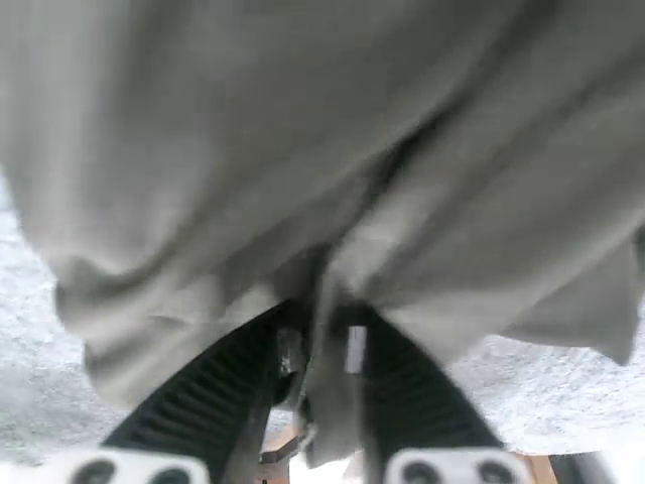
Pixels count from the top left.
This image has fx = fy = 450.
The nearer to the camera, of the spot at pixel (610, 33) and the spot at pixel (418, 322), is the spot at pixel (610, 33).
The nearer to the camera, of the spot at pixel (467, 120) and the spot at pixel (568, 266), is the spot at pixel (467, 120).
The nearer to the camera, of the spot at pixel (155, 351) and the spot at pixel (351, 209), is the spot at pixel (351, 209).
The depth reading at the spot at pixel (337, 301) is 13.1 cm.
